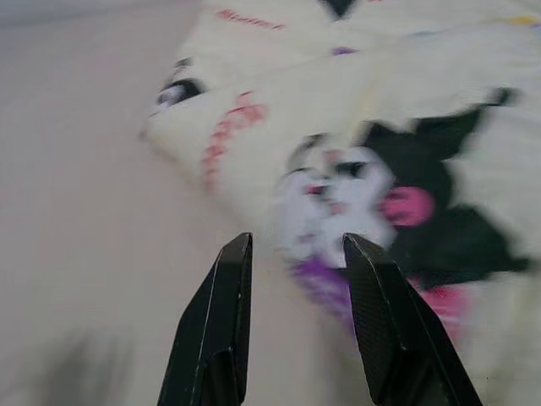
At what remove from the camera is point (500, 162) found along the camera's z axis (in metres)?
0.252

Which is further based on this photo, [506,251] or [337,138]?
[337,138]

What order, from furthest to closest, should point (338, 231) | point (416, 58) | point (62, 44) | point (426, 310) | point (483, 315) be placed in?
point (62, 44)
point (416, 58)
point (338, 231)
point (483, 315)
point (426, 310)

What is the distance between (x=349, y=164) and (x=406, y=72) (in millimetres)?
120

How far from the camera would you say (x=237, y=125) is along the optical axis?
1.252ft

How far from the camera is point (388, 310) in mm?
75

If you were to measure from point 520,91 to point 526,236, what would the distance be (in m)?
0.145

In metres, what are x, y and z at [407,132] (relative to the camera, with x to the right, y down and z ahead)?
(0.122, -0.059, 0.307)

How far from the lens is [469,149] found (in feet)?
0.901

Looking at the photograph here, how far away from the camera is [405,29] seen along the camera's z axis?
1.602 feet

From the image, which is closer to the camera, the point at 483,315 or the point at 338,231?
the point at 483,315

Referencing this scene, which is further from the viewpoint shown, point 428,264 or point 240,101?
point 240,101

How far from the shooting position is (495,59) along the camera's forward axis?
0.311m

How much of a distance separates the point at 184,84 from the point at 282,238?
31.4 centimetres

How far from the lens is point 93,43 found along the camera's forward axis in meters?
0.826

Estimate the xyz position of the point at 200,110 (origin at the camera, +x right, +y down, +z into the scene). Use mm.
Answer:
(-85, -108, 423)

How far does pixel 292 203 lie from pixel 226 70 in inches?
11.49

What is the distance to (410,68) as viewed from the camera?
0.343 metres

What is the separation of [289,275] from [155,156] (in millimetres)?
293

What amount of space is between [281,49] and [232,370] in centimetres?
53.2

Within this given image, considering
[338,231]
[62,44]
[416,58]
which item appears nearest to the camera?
[338,231]

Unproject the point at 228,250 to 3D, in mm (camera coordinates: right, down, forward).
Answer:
(-11, 14, 95)

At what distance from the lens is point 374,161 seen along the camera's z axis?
0.302 m
